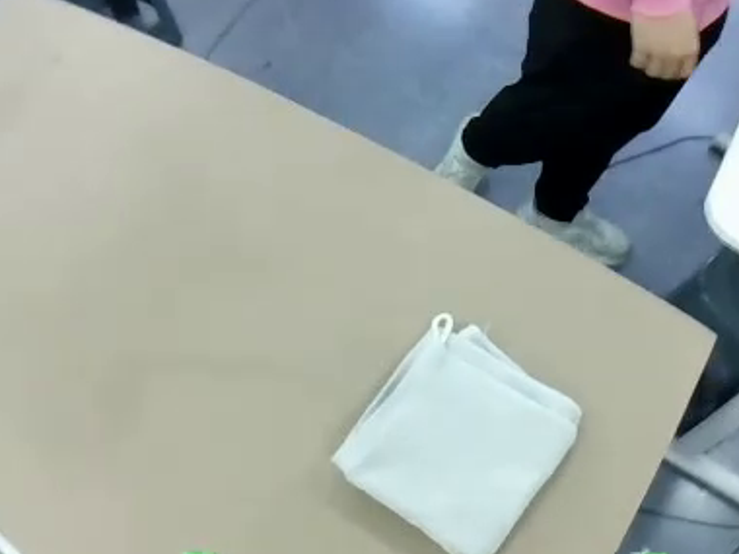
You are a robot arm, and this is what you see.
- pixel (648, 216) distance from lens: 1840 millimetres
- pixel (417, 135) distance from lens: 1982 millimetres
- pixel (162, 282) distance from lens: 747 millimetres
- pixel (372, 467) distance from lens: 608 millimetres
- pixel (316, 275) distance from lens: 748 millimetres
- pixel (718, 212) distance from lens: 797 millimetres
